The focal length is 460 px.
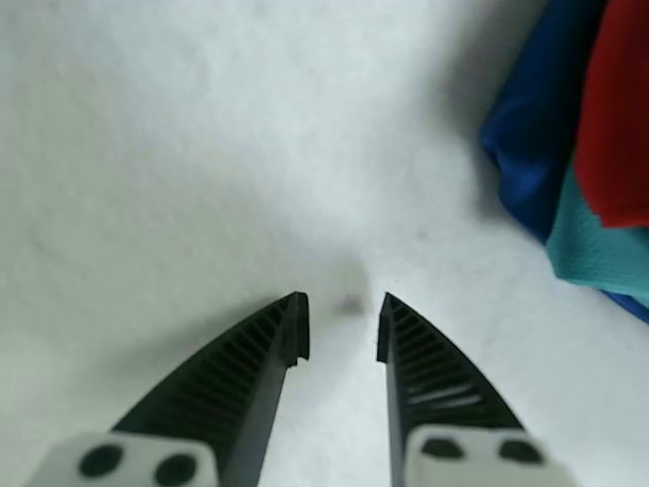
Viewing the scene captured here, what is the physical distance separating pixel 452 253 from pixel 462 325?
22mm

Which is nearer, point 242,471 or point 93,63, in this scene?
point 242,471

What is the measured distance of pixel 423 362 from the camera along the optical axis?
100 mm

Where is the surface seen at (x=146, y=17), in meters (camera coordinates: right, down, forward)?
(-0.046, -0.056, 0.113)

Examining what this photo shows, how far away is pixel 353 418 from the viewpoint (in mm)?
129

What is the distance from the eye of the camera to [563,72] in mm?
118

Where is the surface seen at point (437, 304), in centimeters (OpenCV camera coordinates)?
(3.0, 1.8, 13.3)

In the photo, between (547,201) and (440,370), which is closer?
(440,370)

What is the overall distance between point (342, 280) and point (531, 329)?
61mm

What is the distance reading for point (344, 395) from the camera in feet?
0.422

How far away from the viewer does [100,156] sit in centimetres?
11.3

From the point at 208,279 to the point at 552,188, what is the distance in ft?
0.298

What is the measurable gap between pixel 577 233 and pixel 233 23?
0.324 ft

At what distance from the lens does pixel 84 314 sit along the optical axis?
114 mm

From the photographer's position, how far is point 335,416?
0.128 m

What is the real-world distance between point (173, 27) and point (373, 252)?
7.7cm

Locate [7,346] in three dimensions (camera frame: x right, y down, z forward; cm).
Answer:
(-7.9, 2.5, 11.0)

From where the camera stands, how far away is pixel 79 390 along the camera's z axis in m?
0.114

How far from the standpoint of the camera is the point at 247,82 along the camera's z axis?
119 millimetres

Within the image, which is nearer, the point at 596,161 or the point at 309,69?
the point at 596,161

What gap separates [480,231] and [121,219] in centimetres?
9.8
